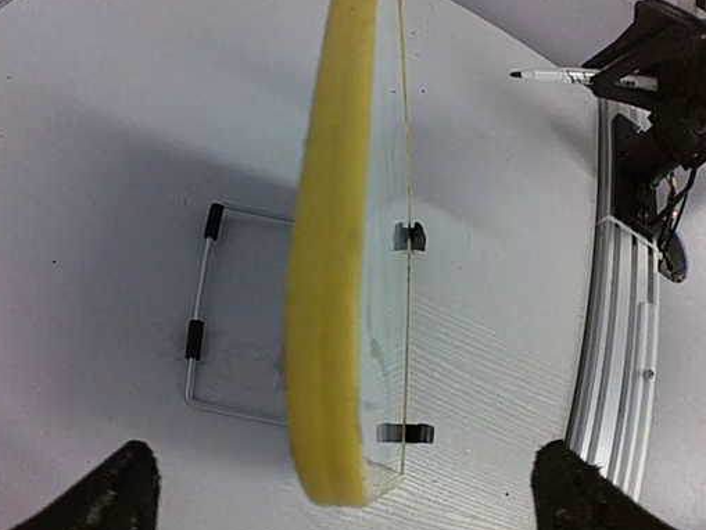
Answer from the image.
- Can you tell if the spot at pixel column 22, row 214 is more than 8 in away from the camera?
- yes
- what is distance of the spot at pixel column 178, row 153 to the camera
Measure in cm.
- The spot at pixel column 178, row 153 appears at a camera distance of 36.3 cm.
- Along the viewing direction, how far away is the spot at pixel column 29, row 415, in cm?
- The distance from the camera to the spot at pixel column 29, row 415 is 25.2 cm.
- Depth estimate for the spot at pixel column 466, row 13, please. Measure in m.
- In this image, the depth of the spot at pixel column 466, row 13 is roughly 0.591 m.
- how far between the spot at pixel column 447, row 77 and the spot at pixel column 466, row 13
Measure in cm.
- The actual distance between the spot at pixel column 447, row 77 and the spot at pixel column 466, row 13 is close to 16.9 cm.
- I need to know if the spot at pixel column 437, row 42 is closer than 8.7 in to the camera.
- no
